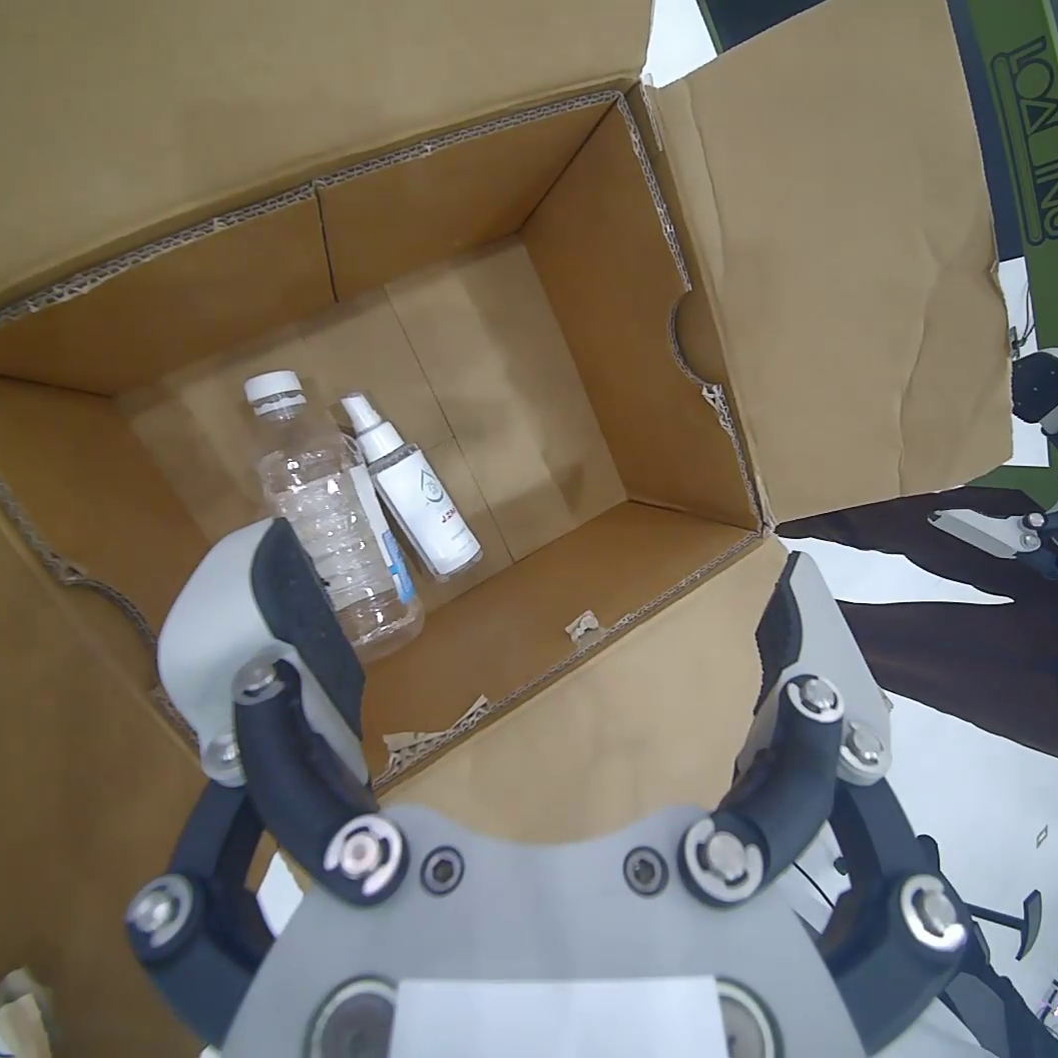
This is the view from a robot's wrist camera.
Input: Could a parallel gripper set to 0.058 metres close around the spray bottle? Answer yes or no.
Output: yes
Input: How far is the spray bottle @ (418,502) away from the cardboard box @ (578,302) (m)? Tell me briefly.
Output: Just about 0.175 metres.
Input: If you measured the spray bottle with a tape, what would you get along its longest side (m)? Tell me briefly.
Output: Somewhere around 0.138 metres.
